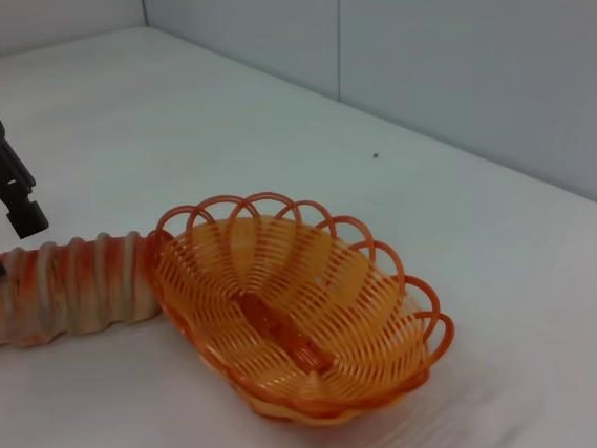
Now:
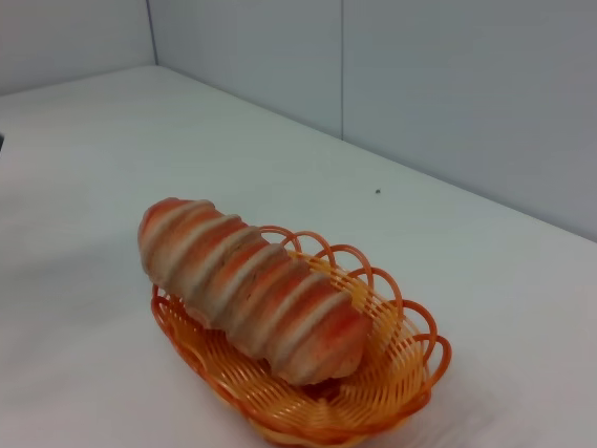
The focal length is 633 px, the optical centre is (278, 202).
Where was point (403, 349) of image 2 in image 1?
[402, 326]
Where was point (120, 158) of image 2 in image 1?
[108, 124]
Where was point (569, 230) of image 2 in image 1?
[574, 194]
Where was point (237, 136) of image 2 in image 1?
[230, 100]
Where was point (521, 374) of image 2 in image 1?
[524, 346]
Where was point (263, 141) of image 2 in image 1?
[257, 104]
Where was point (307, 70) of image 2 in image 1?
[302, 29]
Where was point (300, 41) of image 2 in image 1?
out of view
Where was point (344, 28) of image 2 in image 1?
out of view
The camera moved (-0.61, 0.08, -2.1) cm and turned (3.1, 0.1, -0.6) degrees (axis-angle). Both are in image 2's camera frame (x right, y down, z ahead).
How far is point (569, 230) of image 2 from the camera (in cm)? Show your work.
In image 1: (574, 194)
Lens distortion: small
Without the rotation = (574, 194) rotated by (-3.1, -0.1, 0.6) degrees = (573, 231)
Parallax in x = 573 - 569 = 4 px, too small to triangulate
Depth ≈ 50.2 cm
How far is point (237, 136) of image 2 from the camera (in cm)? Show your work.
In image 1: (230, 100)
Lens distortion: small
Without the rotation = (230, 100) rotated by (-3.1, -0.1, 0.6) degrees = (230, 134)
Parallax in x = 230 - 237 = -7 px, too small to triangulate
Depth ≈ 70.5 cm
